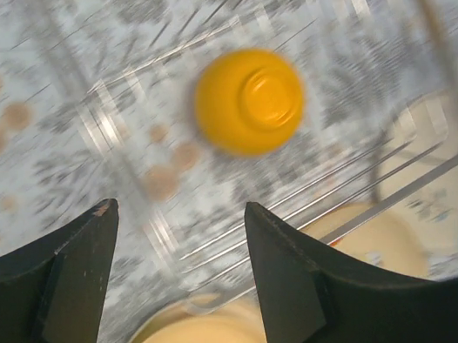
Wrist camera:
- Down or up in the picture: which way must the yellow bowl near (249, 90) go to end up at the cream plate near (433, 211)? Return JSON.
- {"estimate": "down"}
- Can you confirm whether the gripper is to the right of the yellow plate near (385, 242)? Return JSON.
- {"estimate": false}
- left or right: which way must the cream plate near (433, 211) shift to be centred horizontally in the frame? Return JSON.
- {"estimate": "left"}
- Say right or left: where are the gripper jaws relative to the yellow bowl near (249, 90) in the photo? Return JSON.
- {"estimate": "left"}
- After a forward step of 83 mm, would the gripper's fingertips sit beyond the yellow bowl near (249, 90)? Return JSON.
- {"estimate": false}
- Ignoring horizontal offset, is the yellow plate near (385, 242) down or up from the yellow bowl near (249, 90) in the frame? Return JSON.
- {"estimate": "down"}
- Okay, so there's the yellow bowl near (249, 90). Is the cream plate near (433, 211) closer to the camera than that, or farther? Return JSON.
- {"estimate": "farther"}
